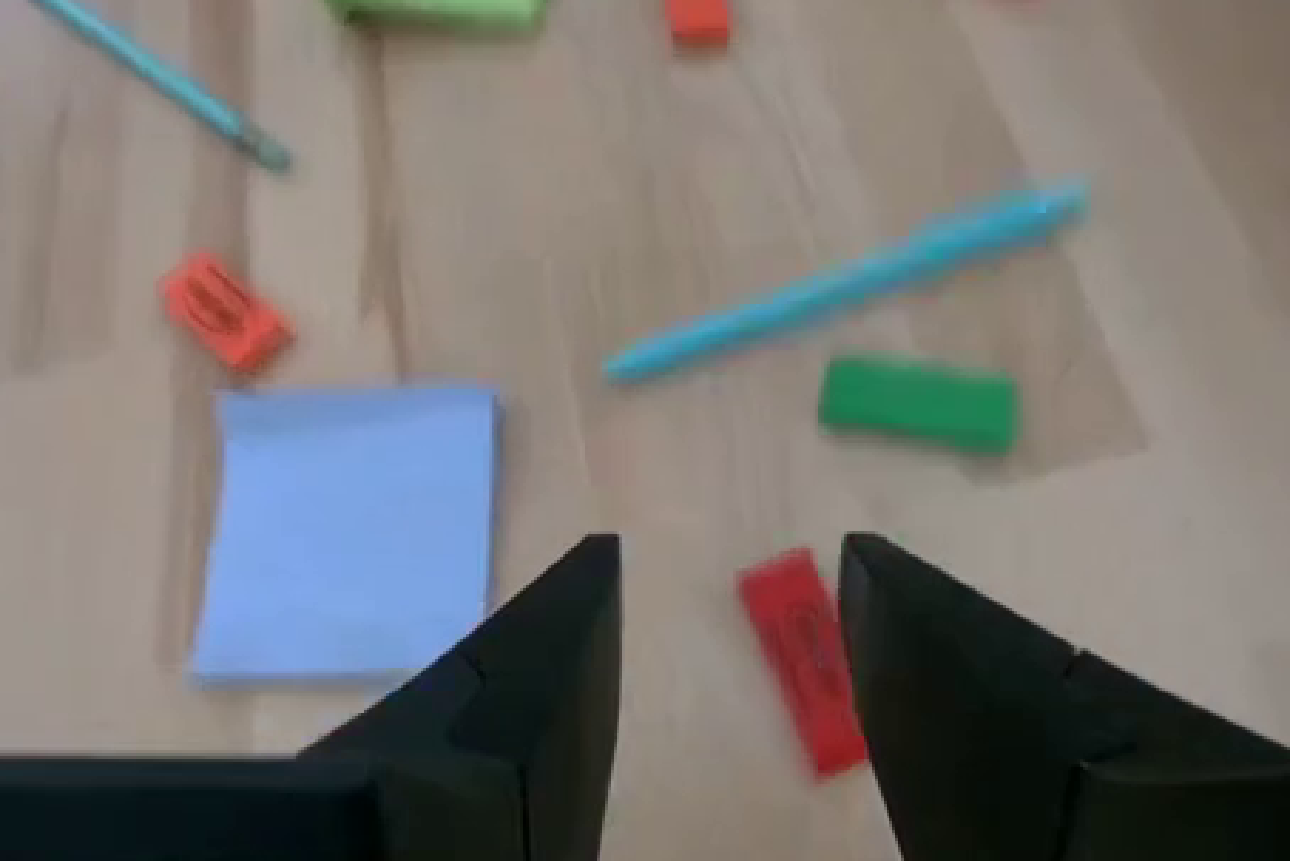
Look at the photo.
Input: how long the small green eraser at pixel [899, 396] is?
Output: Looks like 5 cm.
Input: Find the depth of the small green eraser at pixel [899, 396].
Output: The camera is 24 cm from the small green eraser at pixel [899, 396].
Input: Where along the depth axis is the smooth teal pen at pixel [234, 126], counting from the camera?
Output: Depth: 31 cm.
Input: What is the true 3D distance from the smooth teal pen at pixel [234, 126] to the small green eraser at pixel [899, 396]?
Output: It comes to 23 cm.
